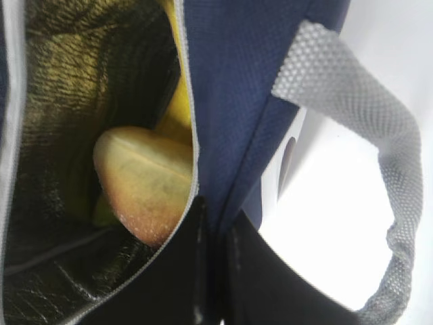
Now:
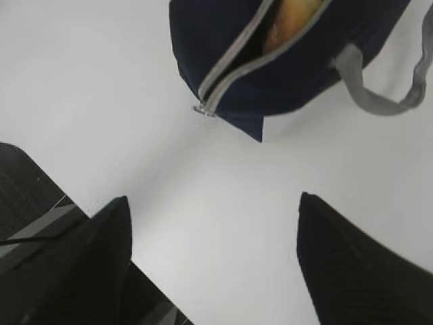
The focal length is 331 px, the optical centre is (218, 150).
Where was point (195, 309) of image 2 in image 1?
out of view
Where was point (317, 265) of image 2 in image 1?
on the gripper
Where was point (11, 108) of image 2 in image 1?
out of view
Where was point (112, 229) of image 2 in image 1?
on the gripper
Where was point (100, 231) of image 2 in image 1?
on the gripper
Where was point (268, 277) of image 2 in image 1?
out of view
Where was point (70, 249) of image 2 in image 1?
on the gripper
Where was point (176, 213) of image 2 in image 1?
out of view
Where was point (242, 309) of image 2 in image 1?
out of view
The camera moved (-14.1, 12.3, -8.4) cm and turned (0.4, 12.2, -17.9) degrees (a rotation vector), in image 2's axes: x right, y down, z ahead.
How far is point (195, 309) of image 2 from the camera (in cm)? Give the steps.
In image 1: out of view, so can't triangulate
Depth ≈ 39.1 cm
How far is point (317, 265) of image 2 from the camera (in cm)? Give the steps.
In image 1: it moves with the camera, so can't triangulate
Depth ≈ 10.2 cm
